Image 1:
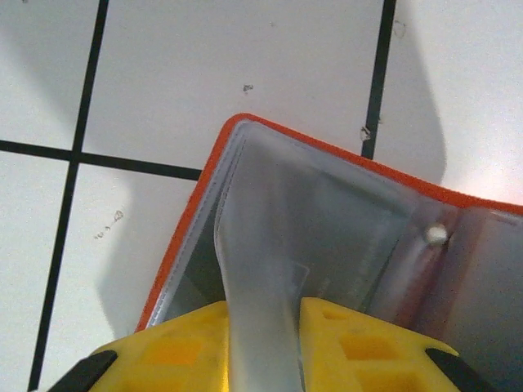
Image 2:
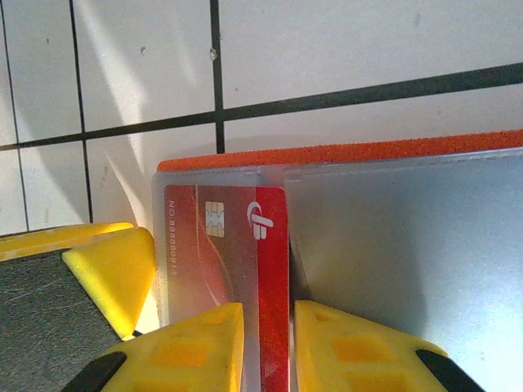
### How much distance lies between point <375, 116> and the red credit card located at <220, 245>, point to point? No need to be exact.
58 millimeters

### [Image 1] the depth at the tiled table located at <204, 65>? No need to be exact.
110 millimeters

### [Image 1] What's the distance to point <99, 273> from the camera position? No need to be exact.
111 millimeters

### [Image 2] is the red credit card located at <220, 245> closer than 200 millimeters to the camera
yes

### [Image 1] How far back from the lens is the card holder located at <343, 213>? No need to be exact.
100 millimeters

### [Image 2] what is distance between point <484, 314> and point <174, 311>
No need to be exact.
99 millimeters

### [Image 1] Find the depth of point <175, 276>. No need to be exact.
108 millimeters

